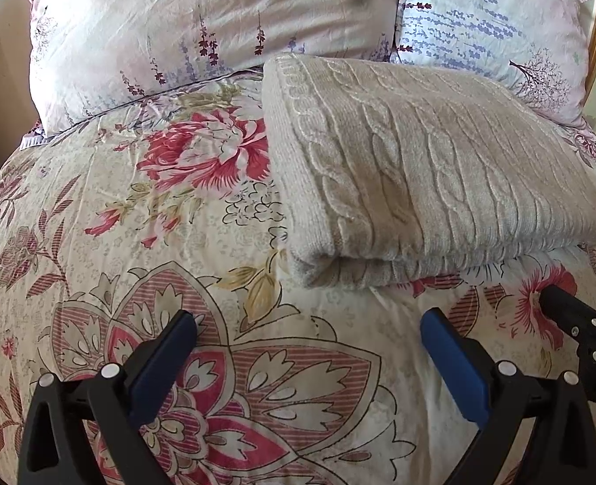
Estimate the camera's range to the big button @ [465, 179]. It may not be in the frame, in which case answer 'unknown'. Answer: unknown
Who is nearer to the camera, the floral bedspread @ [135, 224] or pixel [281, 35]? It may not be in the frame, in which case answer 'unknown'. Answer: the floral bedspread @ [135, 224]
